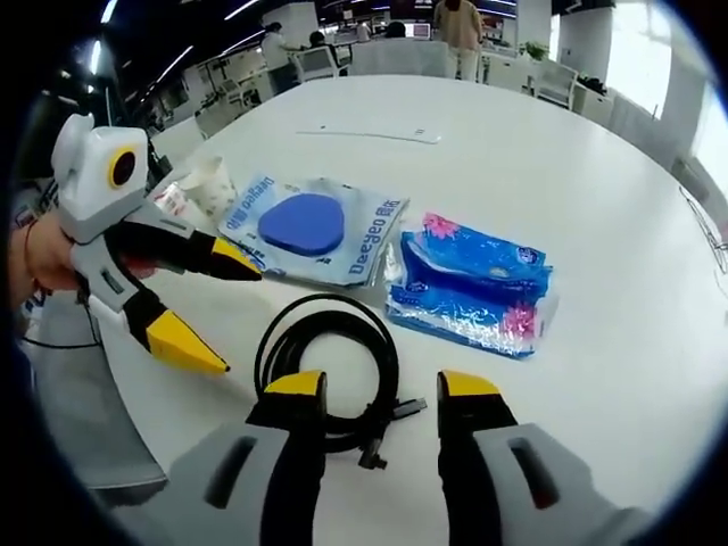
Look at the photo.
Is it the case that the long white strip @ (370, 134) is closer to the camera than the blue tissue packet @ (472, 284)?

Nope.

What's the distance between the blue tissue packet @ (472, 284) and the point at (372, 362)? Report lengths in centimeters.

Best guess: 9.7 centimeters.

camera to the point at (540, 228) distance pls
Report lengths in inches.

8.9 inches or so.

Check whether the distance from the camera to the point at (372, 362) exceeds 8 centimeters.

Yep.

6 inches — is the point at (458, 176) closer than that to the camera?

Nope.

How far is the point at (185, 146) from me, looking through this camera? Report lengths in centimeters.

Close to 136.9 centimeters.

